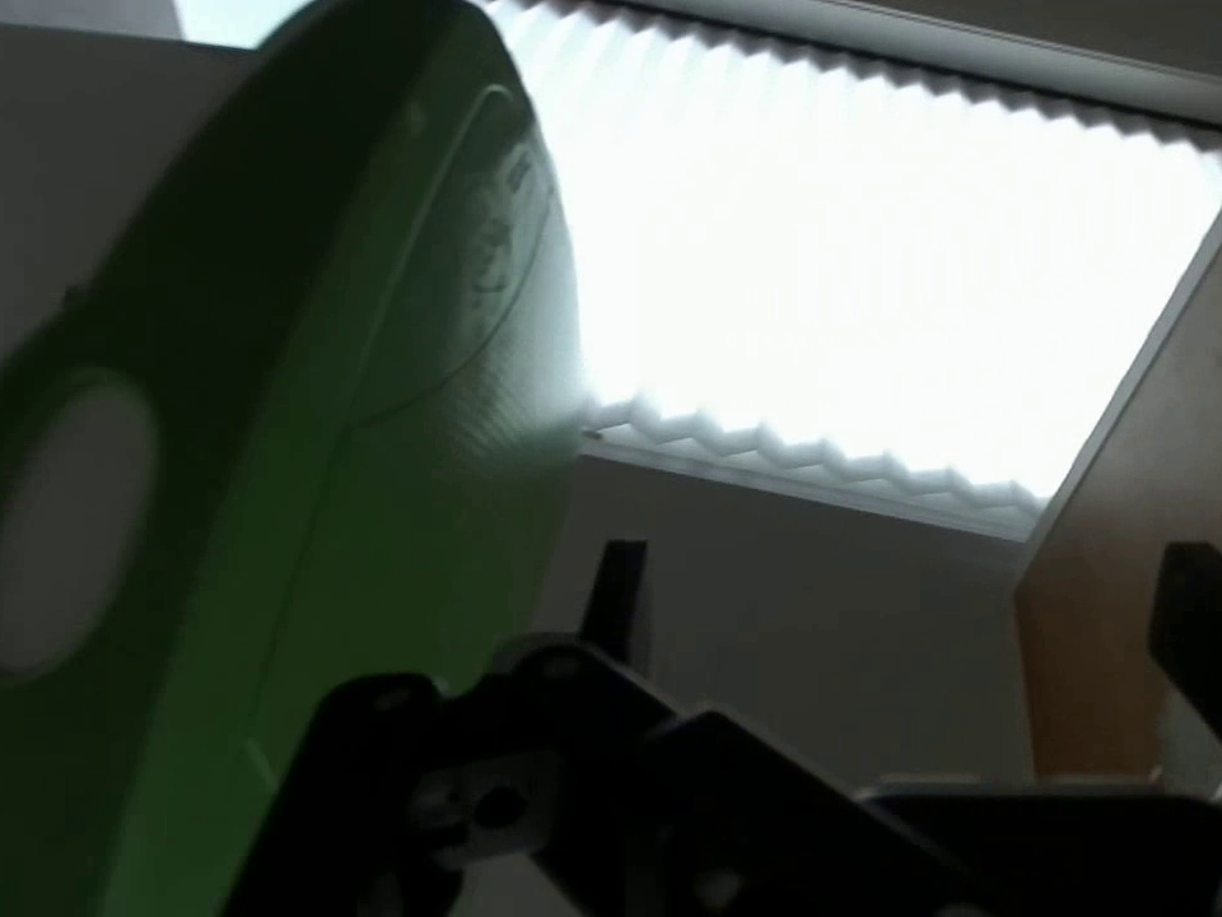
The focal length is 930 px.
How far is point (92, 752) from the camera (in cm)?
12.4
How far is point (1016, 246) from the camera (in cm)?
107.1
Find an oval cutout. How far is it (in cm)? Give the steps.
Pixel: (80, 488)
Edge pixels: (16, 674), (117, 383)
Apparent span = sqrt((117 - 16)^2 + (674 - 383)^2) = 308 px
Physical span ≈ 4.2 cm
Depth = focal length * physical span / apparent span = 930 * 4.2 / 308 = 12.7 cm
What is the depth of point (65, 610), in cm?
12.9
